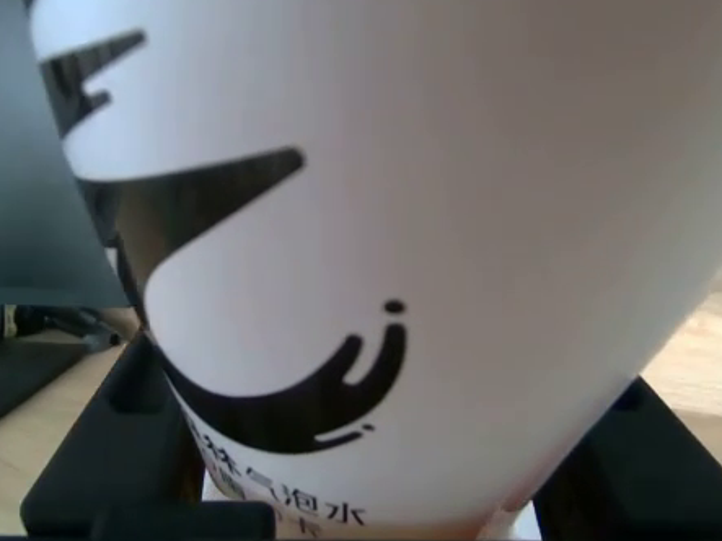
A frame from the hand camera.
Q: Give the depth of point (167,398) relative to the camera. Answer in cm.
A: 8.3
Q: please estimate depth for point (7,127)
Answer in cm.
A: 40.4
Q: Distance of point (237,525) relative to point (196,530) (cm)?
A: 0.5
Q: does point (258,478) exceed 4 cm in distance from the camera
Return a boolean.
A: True
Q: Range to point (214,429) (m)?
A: 0.068
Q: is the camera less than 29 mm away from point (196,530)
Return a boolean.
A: False
